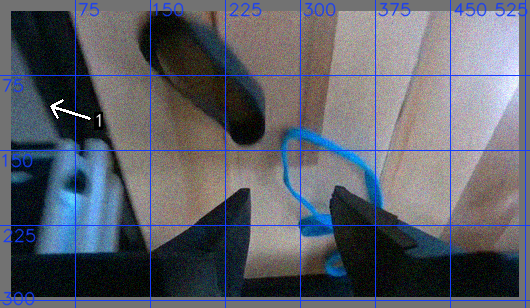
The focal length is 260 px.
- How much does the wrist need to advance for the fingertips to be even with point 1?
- Approximately 7 mm
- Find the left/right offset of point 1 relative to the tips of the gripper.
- Left by 99 mm
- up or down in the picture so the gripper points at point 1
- Up
